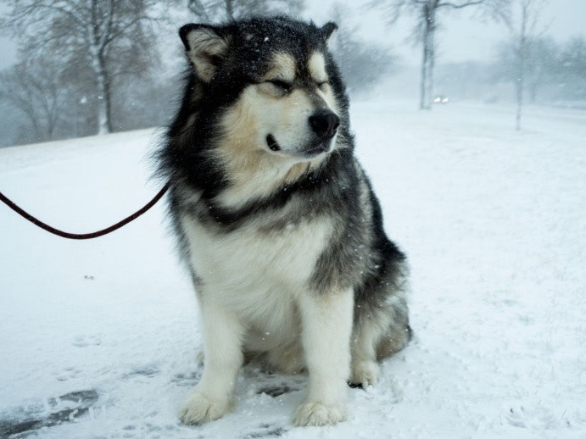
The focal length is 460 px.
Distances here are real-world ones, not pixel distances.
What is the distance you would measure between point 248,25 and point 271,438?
232cm

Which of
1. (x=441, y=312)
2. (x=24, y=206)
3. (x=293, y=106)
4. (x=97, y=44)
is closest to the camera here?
(x=293, y=106)

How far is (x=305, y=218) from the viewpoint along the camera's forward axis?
2.53m

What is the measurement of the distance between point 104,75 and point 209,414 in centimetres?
2651

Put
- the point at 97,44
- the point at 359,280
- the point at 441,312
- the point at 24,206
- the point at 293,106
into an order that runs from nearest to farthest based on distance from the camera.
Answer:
the point at 293,106, the point at 359,280, the point at 441,312, the point at 24,206, the point at 97,44

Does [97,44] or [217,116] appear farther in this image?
[97,44]

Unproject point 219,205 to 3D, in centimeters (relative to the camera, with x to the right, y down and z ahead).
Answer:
(-42, -8, 262)

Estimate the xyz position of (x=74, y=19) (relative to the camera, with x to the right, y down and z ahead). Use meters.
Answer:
(-11.88, -10.90, 25.00)

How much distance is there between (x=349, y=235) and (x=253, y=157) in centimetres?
73

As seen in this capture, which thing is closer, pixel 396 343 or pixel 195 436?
pixel 195 436

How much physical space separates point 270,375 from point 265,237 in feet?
4.06

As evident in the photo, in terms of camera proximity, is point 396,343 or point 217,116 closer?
point 217,116

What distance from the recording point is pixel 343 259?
266 cm

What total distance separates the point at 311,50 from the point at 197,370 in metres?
2.34

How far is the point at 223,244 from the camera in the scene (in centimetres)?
258

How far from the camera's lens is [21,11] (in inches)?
932

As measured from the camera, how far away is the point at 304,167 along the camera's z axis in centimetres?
259

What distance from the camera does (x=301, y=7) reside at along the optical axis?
2654 centimetres

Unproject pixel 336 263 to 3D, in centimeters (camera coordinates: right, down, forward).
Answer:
(25, 26, 262)

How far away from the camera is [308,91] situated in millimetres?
2419

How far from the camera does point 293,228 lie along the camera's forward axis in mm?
2502

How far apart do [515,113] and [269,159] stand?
33.2 meters

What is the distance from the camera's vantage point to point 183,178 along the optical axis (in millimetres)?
2734
